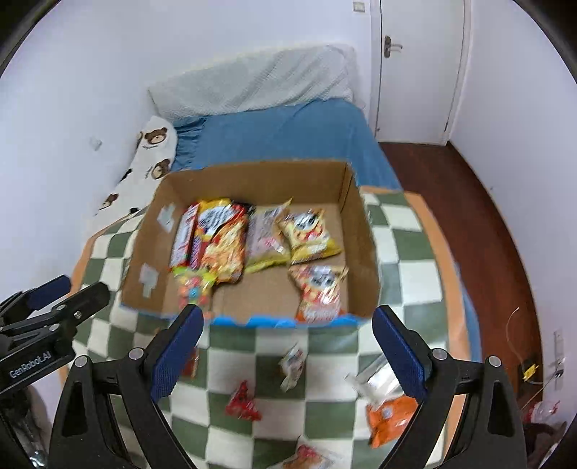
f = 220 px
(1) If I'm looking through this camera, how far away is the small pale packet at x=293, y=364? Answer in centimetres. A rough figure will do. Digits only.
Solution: 31
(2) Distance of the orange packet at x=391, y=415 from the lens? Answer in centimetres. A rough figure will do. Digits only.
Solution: 24
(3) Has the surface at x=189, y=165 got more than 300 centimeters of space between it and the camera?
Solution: No
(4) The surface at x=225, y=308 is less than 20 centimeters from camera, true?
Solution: No
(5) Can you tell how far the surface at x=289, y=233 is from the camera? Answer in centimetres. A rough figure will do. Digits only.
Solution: 38
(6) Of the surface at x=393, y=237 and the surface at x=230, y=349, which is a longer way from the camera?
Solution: surface at x=393, y=237
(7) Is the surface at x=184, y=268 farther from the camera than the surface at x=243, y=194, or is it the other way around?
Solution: surface at x=243, y=194
